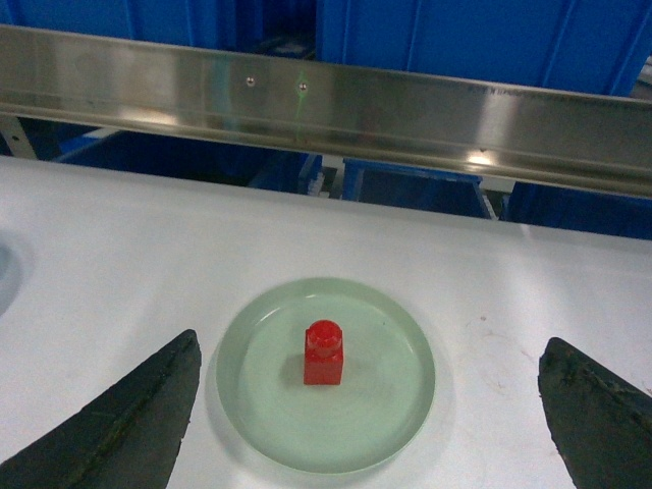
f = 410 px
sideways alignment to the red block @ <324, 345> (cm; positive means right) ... -1.9
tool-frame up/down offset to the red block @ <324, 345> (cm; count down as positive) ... 14.8
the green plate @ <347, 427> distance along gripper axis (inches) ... 5.1
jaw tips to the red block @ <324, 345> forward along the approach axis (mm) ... 156
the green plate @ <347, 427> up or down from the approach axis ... down
